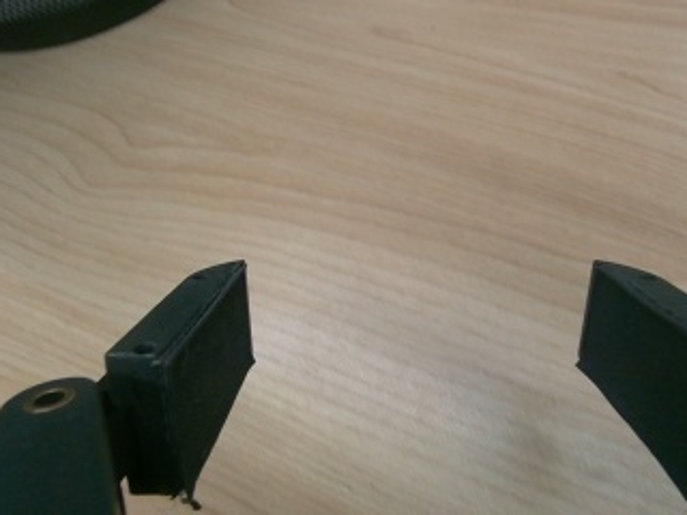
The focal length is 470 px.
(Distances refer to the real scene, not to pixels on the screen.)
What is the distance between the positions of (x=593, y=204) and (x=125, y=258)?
0.177 m

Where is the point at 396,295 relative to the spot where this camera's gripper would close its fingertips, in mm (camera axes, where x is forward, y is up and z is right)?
(47, -6, 1)

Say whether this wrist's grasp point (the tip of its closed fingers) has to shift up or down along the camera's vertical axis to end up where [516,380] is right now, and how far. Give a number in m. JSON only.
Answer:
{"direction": "down", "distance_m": 0.031}

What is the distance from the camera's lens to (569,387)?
5.25 inches

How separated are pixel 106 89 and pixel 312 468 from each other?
213 mm

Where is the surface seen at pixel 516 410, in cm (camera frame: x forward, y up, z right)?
(13.3, -4.5, 5.1)

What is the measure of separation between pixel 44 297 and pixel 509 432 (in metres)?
0.172

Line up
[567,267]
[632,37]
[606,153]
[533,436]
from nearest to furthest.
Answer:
[533,436] < [567,267] < [606,153] < [632,37]

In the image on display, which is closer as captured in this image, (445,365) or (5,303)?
(445,365)

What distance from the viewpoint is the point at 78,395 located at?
66mm

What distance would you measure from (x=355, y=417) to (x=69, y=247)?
0.135 metres

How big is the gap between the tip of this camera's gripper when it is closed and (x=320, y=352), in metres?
0.054

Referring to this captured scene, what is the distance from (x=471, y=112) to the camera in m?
0.195

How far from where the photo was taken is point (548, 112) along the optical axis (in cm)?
18.8

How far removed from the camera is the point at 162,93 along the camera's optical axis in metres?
0.234

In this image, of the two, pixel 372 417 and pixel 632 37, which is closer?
pixel 372 417

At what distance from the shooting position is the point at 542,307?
147mm

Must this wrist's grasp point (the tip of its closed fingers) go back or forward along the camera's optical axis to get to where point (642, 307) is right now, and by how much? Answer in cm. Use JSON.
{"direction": "back", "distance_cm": 3.4}

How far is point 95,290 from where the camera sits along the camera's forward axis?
18.1cm

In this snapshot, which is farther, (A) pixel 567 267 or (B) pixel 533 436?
(A) pixel 567 267

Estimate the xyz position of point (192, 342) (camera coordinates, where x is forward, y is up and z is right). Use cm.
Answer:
(7.3, -1.3, -2.3)

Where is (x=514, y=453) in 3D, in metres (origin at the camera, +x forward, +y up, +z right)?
(0.127, -0.055, 0.048)

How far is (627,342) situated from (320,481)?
0.300 feet

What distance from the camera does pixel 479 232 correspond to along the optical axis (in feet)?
0.541

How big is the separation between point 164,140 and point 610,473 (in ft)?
0.696

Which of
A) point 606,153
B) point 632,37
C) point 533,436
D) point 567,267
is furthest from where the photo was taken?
point 632,37

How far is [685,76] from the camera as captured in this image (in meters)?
0.186
